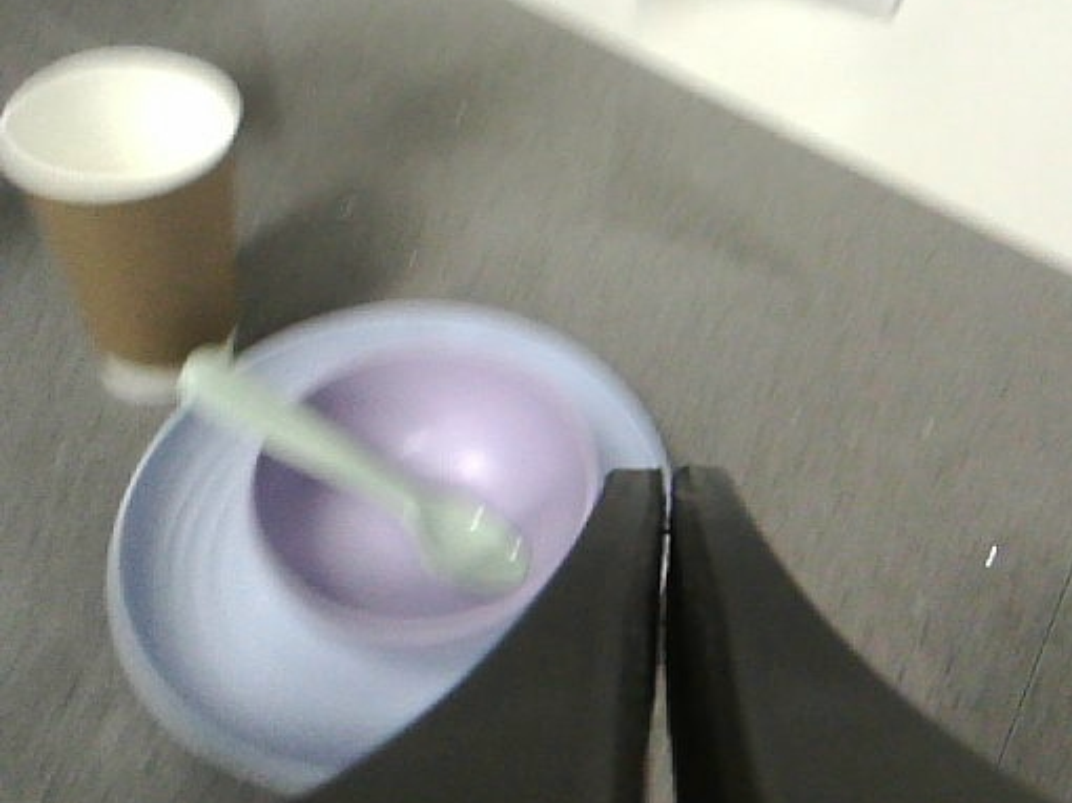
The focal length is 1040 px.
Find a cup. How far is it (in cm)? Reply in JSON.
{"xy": [114, 133], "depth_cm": 46.3}
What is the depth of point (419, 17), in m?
0.774
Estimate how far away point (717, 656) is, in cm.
7.9
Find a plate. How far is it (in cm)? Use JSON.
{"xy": [274, 694], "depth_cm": 38.0}
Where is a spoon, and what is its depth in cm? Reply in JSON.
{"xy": [469, 547], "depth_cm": 44.2}
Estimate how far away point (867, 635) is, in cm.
44.7
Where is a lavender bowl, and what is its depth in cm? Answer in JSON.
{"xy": [473, 423], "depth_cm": 47.4}
